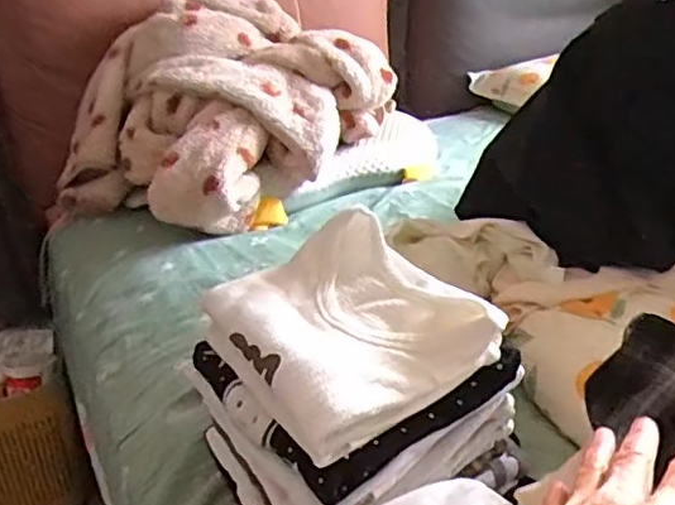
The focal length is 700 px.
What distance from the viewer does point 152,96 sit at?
113.3 cm

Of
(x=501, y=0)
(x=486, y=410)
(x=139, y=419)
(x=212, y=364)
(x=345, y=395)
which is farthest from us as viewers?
(x=501, y=0)

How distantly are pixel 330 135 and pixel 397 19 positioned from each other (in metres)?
0.685

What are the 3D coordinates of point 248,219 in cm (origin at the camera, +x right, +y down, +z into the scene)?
(-14.0, -5.3, 110.7)

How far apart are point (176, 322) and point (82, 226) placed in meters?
0.410

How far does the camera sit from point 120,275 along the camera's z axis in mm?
996

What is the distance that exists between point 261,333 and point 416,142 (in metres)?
0.908

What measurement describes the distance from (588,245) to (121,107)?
2.655ft

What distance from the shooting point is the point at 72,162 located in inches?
48.84

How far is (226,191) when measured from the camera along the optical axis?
1.038 meters

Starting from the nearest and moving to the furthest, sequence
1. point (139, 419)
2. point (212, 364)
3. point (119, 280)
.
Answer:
point (212, 364), point (139, 419), point (119, 280)

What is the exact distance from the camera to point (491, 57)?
5.782 feet

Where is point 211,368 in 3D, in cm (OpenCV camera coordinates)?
(-9.8, 9.0, 55.1)

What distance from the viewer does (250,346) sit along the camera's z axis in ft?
1.639

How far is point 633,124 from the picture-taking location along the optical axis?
674mm

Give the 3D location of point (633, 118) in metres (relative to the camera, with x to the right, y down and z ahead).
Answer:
(0.284, -0.129, 0.673)

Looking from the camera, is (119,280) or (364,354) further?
(119,280)

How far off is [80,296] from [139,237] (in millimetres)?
125

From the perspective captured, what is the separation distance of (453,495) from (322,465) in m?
0.094

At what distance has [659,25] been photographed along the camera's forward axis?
0.652m

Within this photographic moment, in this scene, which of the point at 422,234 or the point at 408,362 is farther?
the point at 422,234

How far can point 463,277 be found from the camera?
78.7 cm

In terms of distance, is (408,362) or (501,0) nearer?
(408,362)
